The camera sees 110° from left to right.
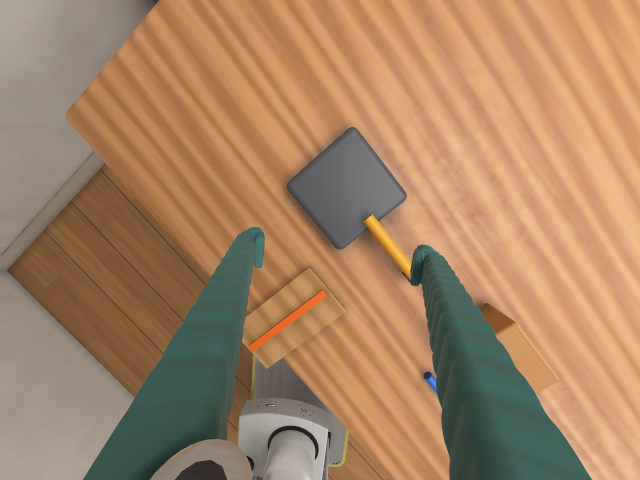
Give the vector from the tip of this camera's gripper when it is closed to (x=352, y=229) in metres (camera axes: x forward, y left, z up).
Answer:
(0.178, -0.046, 0.039)

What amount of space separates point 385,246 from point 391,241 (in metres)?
0.016

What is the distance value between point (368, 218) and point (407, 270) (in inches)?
5.36

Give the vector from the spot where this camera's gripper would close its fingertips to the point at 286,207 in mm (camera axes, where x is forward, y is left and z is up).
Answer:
(214, 99, 91)

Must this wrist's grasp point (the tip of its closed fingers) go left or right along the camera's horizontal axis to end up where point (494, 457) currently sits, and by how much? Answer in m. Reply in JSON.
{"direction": "right", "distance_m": 0.018}

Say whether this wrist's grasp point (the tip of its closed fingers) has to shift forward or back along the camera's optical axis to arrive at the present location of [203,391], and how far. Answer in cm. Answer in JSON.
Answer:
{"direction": "back", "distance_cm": 24.1}

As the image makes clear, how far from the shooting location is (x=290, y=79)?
469 millimetres

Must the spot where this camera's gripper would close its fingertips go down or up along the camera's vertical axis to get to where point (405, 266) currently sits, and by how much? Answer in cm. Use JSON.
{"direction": "down", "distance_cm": 3.7}

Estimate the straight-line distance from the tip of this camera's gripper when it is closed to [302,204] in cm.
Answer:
21.0

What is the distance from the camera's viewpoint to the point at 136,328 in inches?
57.32

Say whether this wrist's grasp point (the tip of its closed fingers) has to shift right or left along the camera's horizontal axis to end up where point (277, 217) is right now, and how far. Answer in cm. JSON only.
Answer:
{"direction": "left", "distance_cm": 12.0}

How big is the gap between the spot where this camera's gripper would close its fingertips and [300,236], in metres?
0.234

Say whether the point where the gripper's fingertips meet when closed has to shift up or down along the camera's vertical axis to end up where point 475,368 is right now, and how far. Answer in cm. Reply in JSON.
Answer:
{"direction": "down", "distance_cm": 2.8}

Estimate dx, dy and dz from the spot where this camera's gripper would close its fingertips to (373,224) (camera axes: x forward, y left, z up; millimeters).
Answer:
(156, -86, 49)

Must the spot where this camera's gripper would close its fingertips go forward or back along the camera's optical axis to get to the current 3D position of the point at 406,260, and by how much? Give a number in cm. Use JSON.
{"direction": "forward", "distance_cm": 16.6}

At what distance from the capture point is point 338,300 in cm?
53.8

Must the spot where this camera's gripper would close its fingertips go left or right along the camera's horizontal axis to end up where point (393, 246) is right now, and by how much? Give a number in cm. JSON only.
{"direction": "right", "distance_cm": 12.8}

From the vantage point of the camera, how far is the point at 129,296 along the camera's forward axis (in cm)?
141.9

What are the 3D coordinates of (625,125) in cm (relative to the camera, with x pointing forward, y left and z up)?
(44.3, -59.7, 22.4)

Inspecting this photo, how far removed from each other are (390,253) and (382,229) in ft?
0.175
